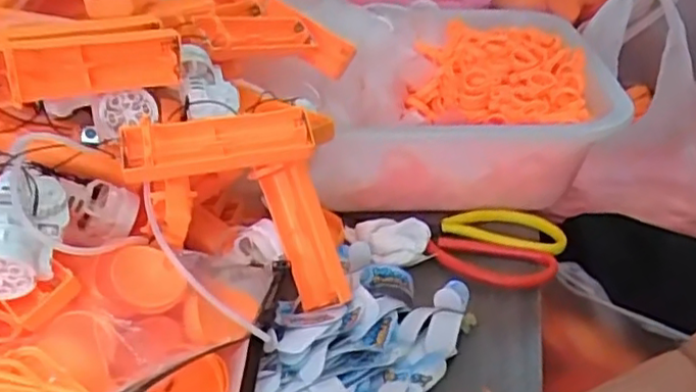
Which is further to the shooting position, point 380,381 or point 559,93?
point 559,93

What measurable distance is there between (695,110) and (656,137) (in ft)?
0.186

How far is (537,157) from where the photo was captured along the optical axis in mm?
491

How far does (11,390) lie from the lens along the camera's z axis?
0.290 m

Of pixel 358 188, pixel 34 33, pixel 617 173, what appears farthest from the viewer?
pixel 617 173

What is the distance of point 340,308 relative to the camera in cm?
41.2

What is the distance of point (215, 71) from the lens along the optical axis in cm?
47.8

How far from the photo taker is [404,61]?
0.614 meters

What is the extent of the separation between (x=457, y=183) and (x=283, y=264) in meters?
0.159

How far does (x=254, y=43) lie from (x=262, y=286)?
0.196 m

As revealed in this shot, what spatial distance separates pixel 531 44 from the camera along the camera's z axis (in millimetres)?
612

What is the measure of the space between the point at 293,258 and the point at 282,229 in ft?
0.067

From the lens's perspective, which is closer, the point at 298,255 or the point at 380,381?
the point at 380,381

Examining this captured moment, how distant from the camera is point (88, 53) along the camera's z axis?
379mm

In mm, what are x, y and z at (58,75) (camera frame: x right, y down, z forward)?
(-163, -68, 380)

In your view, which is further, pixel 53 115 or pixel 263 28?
pixel 263 28

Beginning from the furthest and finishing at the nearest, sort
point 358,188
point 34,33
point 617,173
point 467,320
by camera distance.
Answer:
point 617,173
point 358,188
point 467,320
point 34,33

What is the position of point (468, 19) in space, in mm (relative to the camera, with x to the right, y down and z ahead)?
(122, -178, 682)

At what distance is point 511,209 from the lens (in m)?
0.520

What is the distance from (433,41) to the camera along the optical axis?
0.634 meters

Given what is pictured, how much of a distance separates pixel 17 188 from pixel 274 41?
0.248 meters

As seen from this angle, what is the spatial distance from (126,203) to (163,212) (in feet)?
0.138

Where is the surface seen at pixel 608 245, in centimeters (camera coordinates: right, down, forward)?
(28.4, 5.4, 73.5)
